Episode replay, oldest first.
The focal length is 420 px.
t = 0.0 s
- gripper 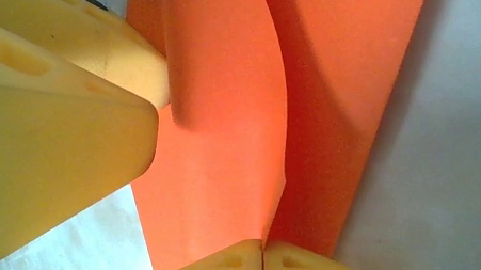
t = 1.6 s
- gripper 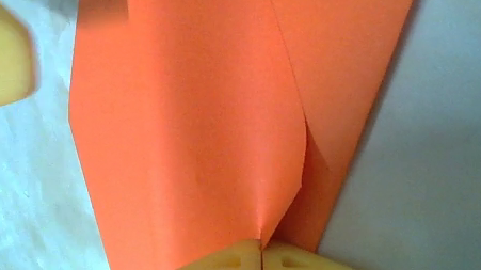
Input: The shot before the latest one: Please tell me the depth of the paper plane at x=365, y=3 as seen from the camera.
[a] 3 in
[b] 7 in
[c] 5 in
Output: a
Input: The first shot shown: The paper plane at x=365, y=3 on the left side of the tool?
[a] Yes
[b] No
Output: b
